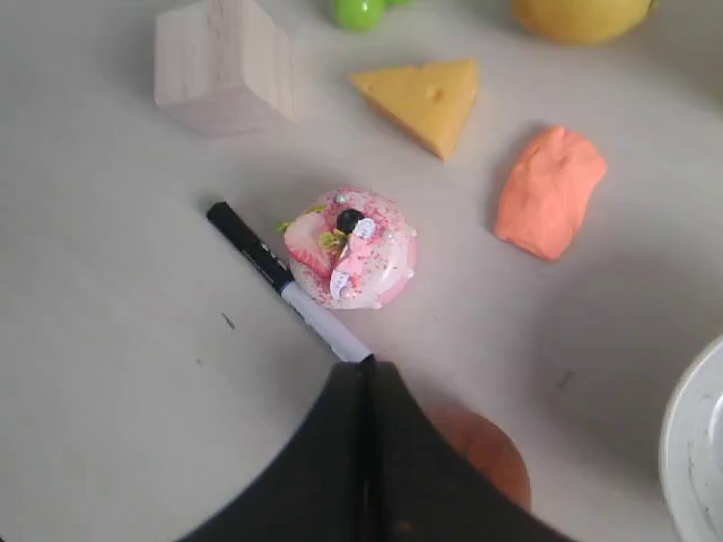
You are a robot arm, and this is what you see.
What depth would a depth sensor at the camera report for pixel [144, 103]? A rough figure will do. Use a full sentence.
Seen from the camera, pixel [144, 103] lies at a depth of 429 millimeters.
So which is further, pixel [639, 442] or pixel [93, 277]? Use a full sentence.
Between pixel [639, 442] and pixel [93, 277], the object deeper in the scene is pixel [93, 277].
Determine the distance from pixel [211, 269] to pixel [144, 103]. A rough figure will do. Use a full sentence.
Pixel [211, 269] and pixel [144, 103] are 147 millimeters apart.
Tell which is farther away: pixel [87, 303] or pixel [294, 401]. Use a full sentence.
Comparing pixel [87, 303] with pixel [294, 401], the object at greater depth is pixel [87, 303].
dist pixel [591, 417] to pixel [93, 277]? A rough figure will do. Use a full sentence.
Going straight from pixel [591, 417] to pixel [93, 277] covers 352 millimeters.
